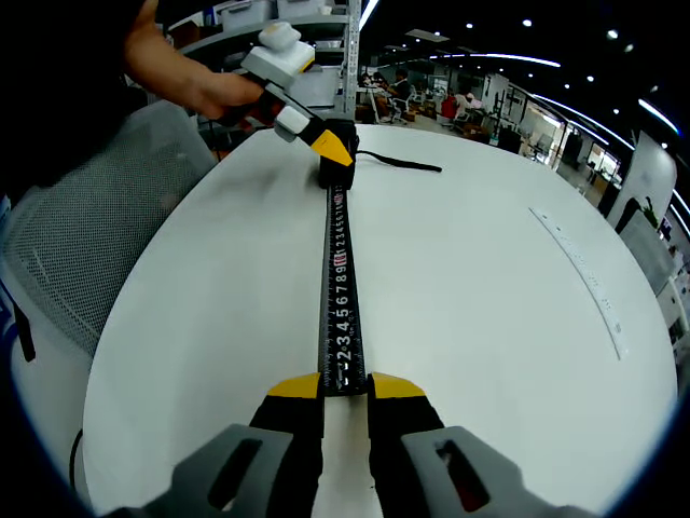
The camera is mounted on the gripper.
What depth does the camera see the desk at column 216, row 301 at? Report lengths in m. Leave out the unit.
0.158
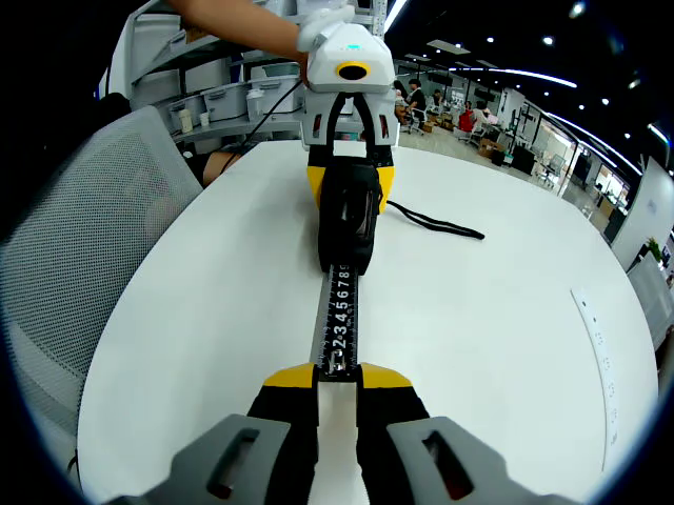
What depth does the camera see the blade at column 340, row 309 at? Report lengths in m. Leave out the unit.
0.152
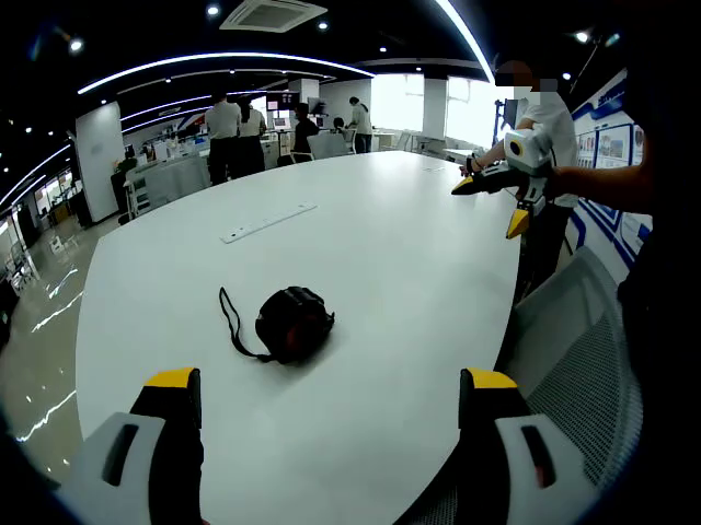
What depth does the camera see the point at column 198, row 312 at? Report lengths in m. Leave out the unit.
0.330
